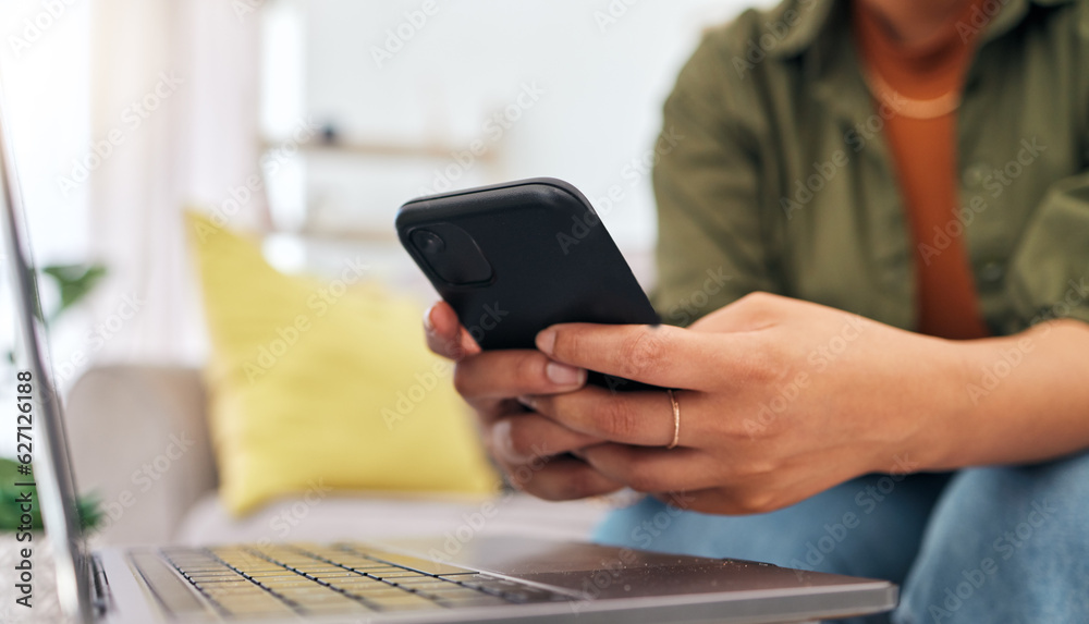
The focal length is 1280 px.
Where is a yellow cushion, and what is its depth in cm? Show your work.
Position in the image: (325, 383)
Edges: (190, 237), (479, 492)
Apparent size = √((479 − 190)² + (492 − 237)²) = 385 px
Actual size ≈ 39.9 cm
Depth = focal length × actual size ÷ apparent size = 1280 × 39.9 ÷ 385 = 132.7 cm
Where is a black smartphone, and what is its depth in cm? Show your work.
Position in the image: (523, 262)
Edges: (399, 215), (658, 317)
Apparent size = √((658 − 399)² + (317 − 215)²) = 278 px
Actual size ≈ 13.3 cm
Depth = focal length × actual size ÷ apparent size = 1280 × 13.3 ÷ 278 = 61.2 cm
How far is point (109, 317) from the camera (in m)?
1.793
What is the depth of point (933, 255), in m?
0.866
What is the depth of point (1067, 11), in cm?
81.2
